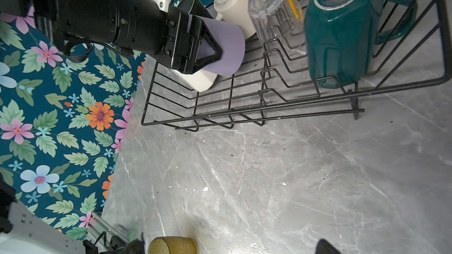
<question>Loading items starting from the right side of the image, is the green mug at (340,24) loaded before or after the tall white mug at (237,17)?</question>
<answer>Before.</answer>
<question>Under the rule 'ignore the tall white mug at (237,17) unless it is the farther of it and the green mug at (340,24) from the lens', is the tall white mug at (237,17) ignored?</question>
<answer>No.</answer>
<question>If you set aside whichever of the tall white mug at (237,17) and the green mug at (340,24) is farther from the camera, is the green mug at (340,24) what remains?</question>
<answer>Yes.</answer>
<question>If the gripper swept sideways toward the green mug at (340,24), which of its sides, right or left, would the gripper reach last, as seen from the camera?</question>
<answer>Right.</answer>
